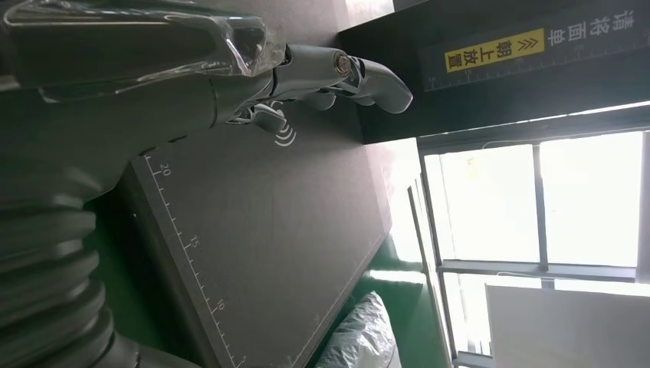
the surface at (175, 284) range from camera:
20.8 centimetres.
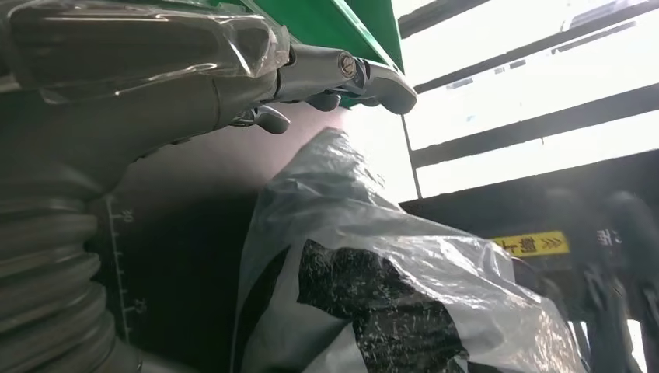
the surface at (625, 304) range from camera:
31.1 centimetres.
